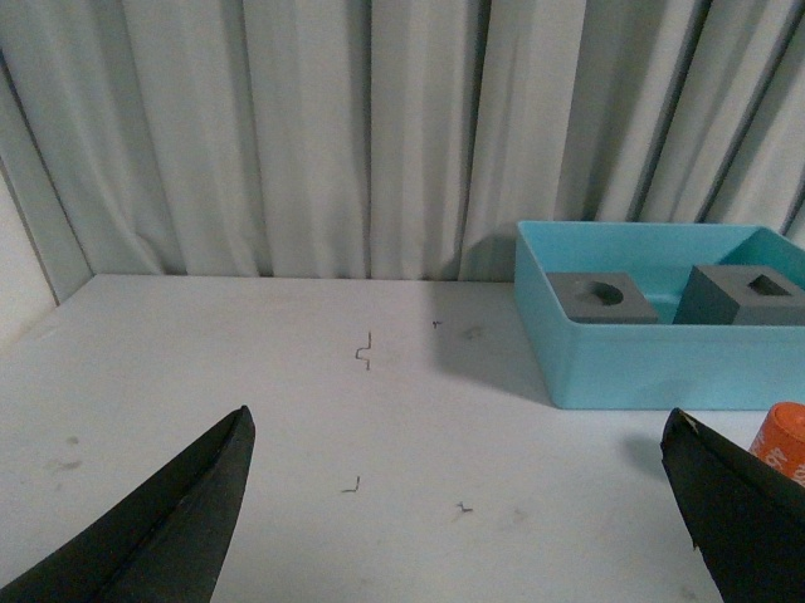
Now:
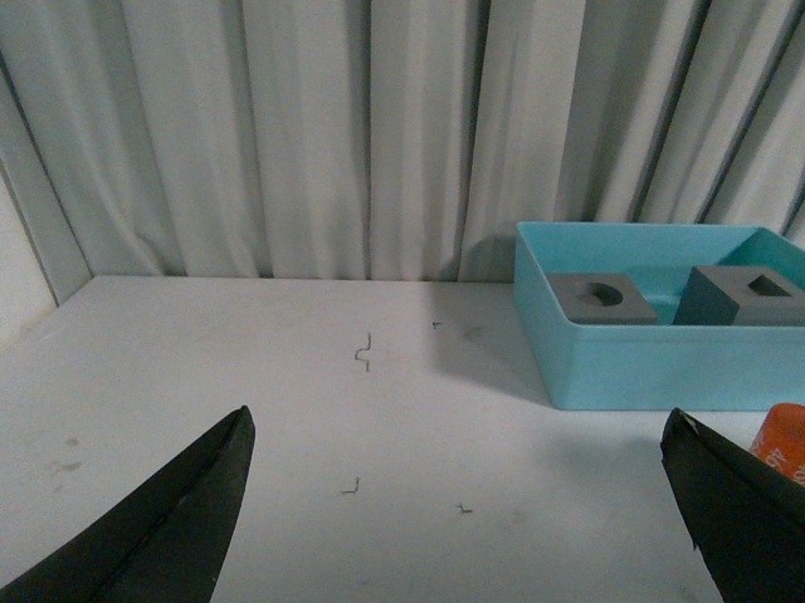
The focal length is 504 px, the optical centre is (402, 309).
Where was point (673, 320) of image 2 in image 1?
[673, 320]
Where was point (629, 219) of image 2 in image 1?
[630, 218]
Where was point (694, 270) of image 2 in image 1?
[695, 270]
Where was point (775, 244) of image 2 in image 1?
[776, 243]
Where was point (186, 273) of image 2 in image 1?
[186, 272]
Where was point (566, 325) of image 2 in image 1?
[567, 325]
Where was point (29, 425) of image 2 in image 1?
[29, 423]
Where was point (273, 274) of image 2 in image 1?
[273, 273]
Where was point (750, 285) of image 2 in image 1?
[750, 285]
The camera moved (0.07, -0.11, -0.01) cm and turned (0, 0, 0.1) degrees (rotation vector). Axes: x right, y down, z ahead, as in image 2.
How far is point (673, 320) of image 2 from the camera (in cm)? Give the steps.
Same point in image 1: (673, 320)
Lens distortion: small
With the camera's turn undone = (673, 320) rotated by (0, 0, -0.1) degrees = (673, 320)
Parallax in x = 673 − 673 = 0 px, too small to triangulate
Estimated depth ≈ 59.9 cm
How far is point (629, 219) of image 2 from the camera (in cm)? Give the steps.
Same point in image 1: (630, 218)
Lens distortion: small
With the camera's turn undone = (630, 218) rotated by (0, 0, -0.1) degrees = (630, 218)
Parallax in x = 630 − 629 = 1 px, too small to triangulate
Estimated depth ≈ 65.0 cm
